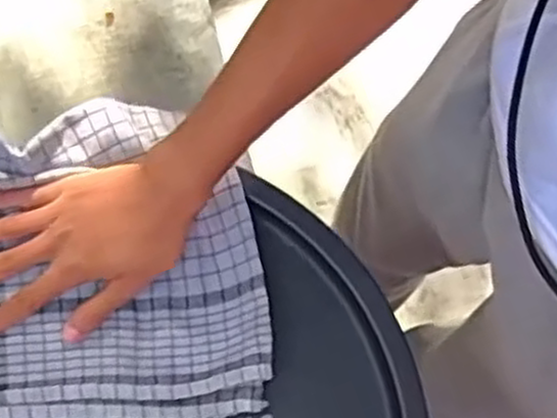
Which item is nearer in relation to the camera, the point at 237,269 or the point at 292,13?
the point at 292,13

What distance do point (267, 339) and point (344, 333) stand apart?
0.064 metres

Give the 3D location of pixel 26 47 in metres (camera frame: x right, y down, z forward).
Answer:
(-0.363, -0.233, 1.132)

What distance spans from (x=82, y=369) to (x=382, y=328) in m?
0.223

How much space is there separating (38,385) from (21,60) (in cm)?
70.8

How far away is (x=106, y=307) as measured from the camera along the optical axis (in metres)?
0.548

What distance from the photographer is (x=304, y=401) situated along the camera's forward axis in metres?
0.575

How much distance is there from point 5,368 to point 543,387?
0.433 metres

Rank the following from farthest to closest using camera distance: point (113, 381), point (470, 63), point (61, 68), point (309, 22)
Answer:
point (61, 68), point (470, 63), point (113, 381), point (309, 22)

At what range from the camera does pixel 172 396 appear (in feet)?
1.809

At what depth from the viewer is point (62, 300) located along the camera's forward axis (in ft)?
1.841

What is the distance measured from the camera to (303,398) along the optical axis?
0.575 metres

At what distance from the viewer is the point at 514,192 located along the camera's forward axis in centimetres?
55.9

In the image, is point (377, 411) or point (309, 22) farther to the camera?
point (377, 411)

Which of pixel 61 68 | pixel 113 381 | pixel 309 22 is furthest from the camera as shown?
pixel 61 68

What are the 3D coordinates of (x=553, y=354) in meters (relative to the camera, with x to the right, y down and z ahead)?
(0.213, 0.114, 0.641)

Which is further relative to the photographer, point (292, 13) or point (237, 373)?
point (237, 373)

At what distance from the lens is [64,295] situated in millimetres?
561

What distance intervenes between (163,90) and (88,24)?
147 millimetres

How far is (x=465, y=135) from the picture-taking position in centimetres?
65.5

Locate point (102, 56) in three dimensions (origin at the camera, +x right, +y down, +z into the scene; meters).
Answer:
(-0.256, -0.221, 1.154)

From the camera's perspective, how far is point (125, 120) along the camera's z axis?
0.574m

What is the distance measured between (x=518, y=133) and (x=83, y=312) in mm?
314
